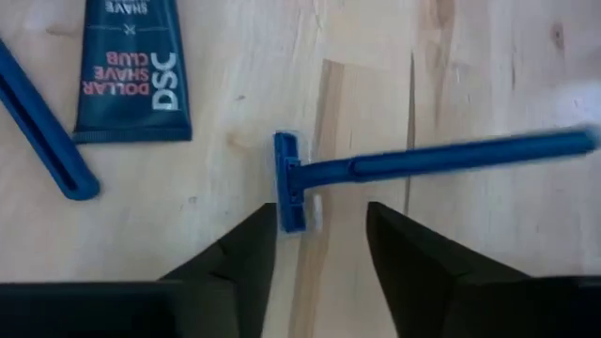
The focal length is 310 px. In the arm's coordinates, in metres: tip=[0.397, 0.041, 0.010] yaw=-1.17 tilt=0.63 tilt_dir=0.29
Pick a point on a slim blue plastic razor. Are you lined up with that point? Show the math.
Slim blue plastic razor: at (394, 167)
Spot straight below the gripper: (321, 224)
Gap right in the picture ≈ 0.021 m
Gap up in the picture ≈ 0.017 m
Picture right, in the arm's axes = (cos(yaw), sin(yaw)) = (cos(-1.17), sin(-1.17)) = (0.390, -0.921)
Picture up, in the arm's axes = (-sin(yaw), cos(yaw)) = (0.921, 0.390)
Move = gap right × picture right + gap up × picture up = 0.021 × (0.390, -0.921) + 0.017 × (0.921, 0.390) = (0.024, -0.013) m
New position = tip + move = (0.397, 0.041) + (0.024, -0.013) = (0.421, 0.028) m
Distance to move = √(0.024² + (-0.013)²) = 0.027 m
Lined up (within 0.02 m)? 0.027 ≥ 0.02, so no
